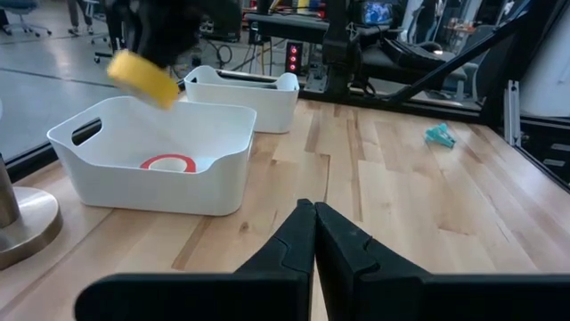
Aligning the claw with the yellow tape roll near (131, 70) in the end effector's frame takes 14.0 cm to the left and 4.6 cm up.
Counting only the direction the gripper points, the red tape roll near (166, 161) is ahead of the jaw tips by 24.8 cm.
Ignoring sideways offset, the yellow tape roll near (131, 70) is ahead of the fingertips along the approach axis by 15.2 cm.
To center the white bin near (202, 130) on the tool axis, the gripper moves 12.3 cm to the left and 3.4 cm down.
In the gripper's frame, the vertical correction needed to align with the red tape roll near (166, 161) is 6.8 cm down.
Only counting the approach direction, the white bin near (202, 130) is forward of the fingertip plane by 27.3 cm.
